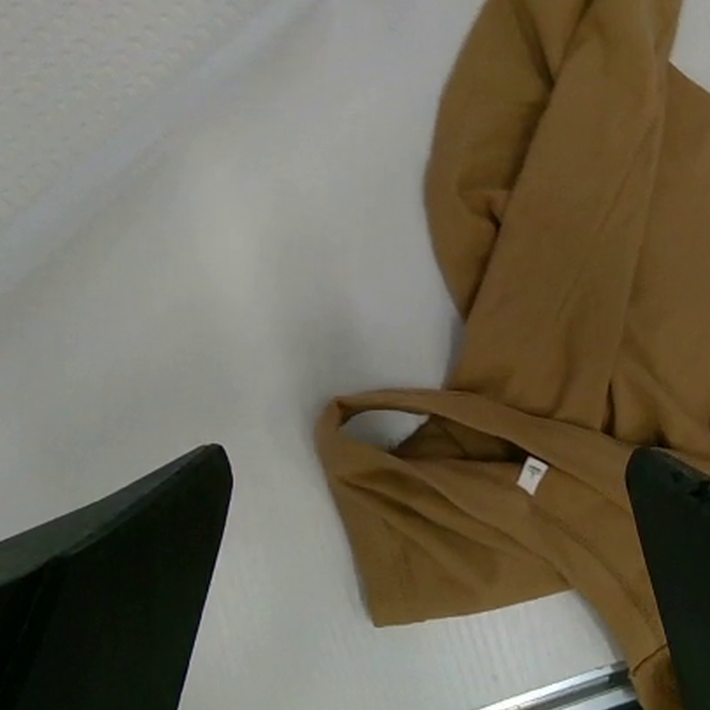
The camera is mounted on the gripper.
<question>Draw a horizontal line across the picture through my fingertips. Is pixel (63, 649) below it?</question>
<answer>Yes.</answer>
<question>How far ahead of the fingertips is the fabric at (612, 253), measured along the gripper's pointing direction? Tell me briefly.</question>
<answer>To be level with the fabric at (612, 253), the gripper must still advance 7.3 inches.</answer>
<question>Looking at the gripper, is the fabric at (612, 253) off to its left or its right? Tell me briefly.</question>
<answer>Aligning the TCP with the fabric at (612, 253) requires a shift to the right.</answer>
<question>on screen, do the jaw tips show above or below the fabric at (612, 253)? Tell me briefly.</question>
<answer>The jaw tips appear below the fabric at (612, 253) in the image.</answer>
